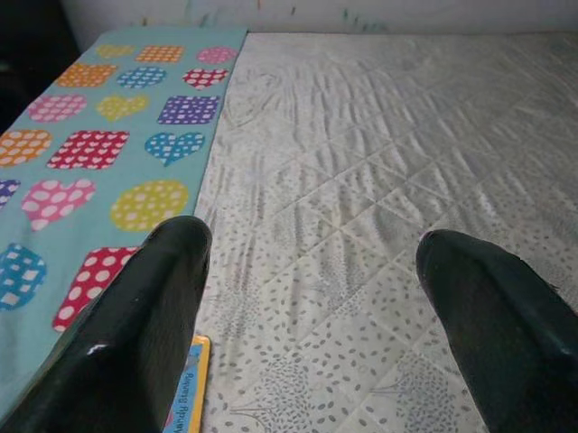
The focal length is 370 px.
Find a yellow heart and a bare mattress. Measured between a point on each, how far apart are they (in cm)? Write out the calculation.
Yellow heart: pixel (113, 107), depth ≈ 90.2 cm
Bare mattress: pixel (358, 144), depth ≈ 78.6 cm
Gap in the image plane ≈ 59.4 cm
Depth gap = 90.2 - 78.6 = 11.6 cm
Distance = sqrt(gap in the image plane^2 + depth gap^2) = sqrt(59.4^2 + 11.6^2) = 60.5 cm
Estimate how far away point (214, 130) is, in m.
0.831
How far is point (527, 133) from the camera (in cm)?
82.6
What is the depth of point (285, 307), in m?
0.497
